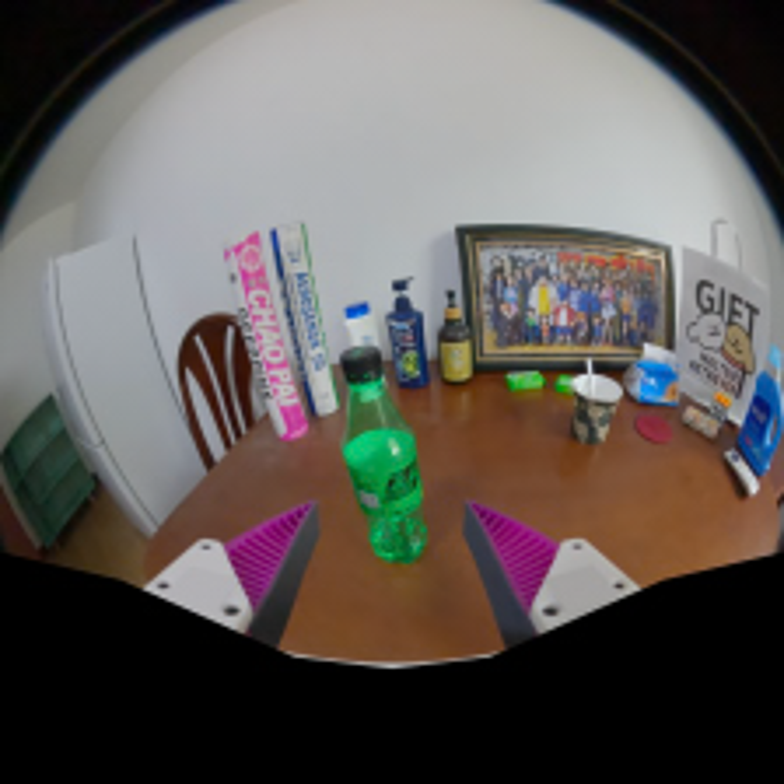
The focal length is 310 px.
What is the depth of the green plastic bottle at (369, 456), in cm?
24.9
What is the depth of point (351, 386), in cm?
22.8
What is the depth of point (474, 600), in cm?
25.5
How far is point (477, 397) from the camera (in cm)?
62.6
